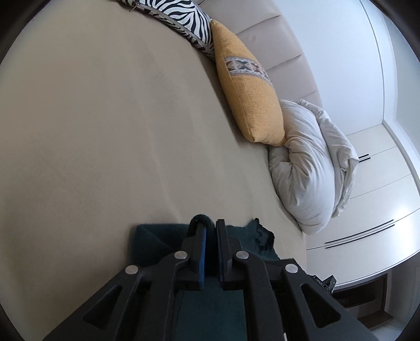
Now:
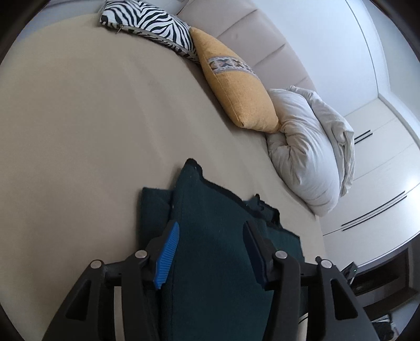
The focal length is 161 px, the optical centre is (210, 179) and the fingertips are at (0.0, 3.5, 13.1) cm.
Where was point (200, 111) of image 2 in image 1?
[209, 118]
